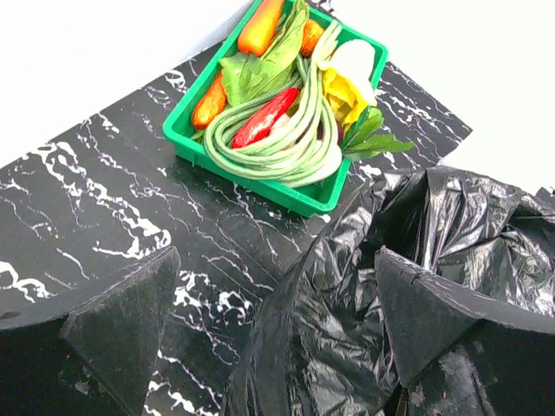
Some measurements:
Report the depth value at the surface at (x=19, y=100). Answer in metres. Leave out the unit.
0.380

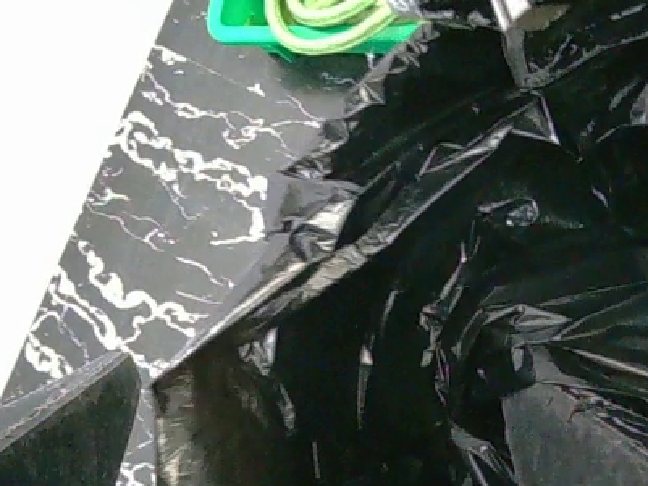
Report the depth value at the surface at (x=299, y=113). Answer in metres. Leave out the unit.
0.523

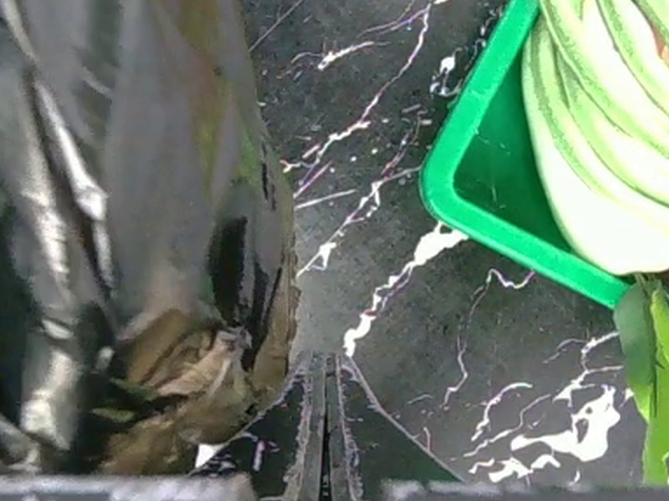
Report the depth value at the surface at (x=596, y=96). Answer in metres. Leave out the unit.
0.244

